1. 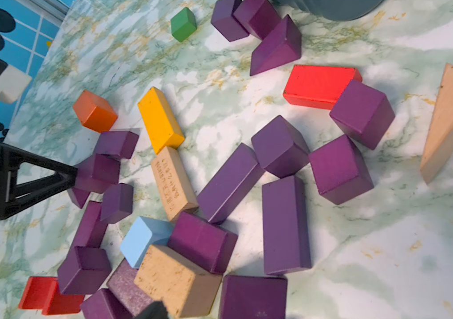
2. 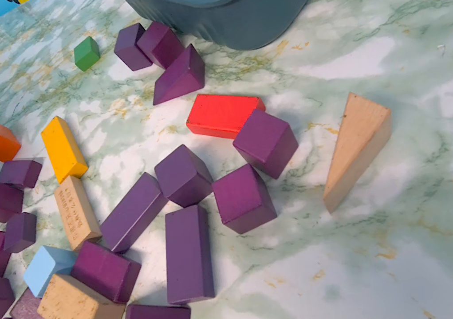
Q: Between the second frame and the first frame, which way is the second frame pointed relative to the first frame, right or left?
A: right
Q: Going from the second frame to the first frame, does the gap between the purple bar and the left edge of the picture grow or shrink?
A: grow
